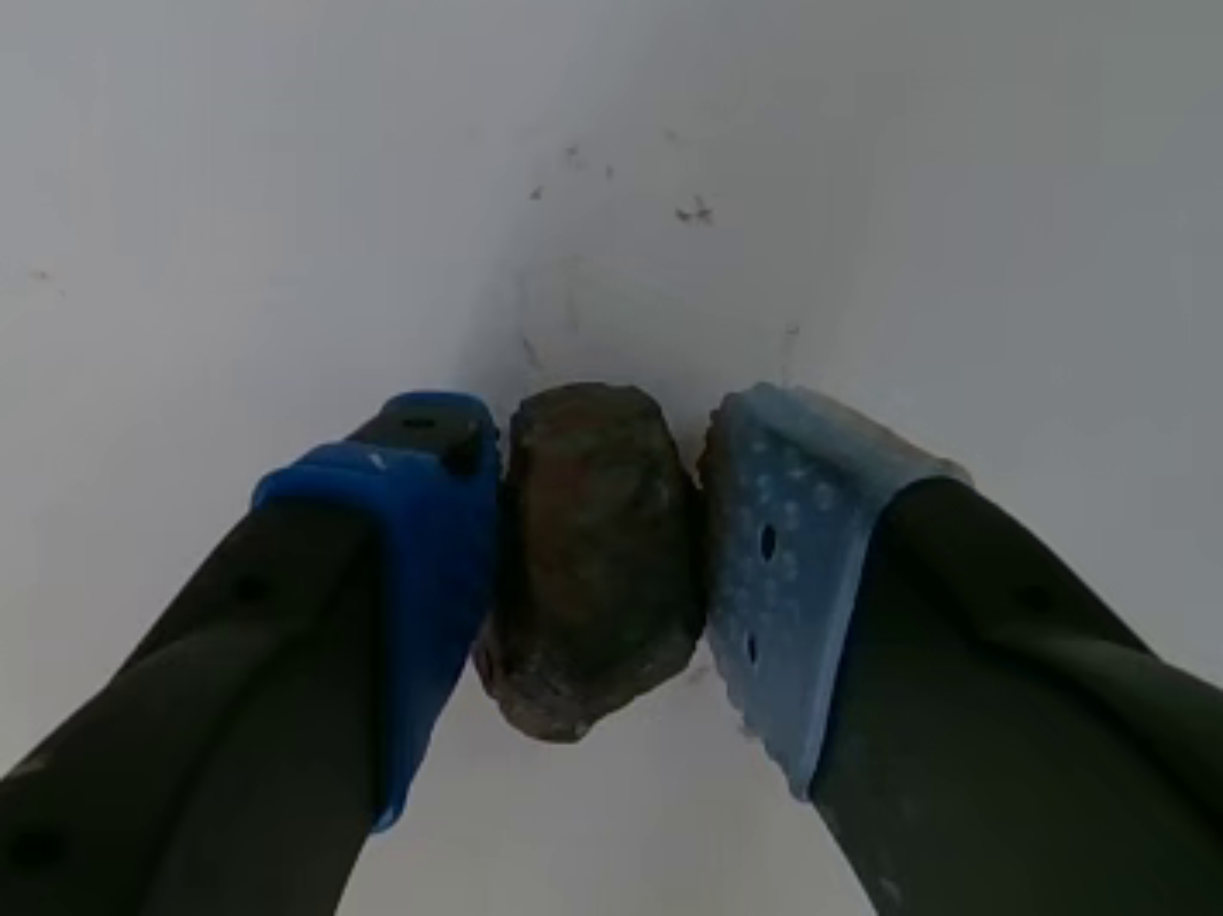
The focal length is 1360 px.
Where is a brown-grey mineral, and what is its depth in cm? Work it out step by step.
Location: (590, 587)
Edge pixels: (502, 551), (700, 580)
Size in pixels = sqrt((700 - 502)**2 + (580 - 551)**2) = 200 px
True size ~ 1.9 cm
Distance from the camera = focal length * true size / size in pixels = 1360 * 1.9 / 200 = 12.9 cm
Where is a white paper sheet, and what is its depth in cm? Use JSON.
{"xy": [53, 111], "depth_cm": 11.1}
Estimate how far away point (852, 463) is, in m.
0.11
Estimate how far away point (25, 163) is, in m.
0.11
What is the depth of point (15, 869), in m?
0.07
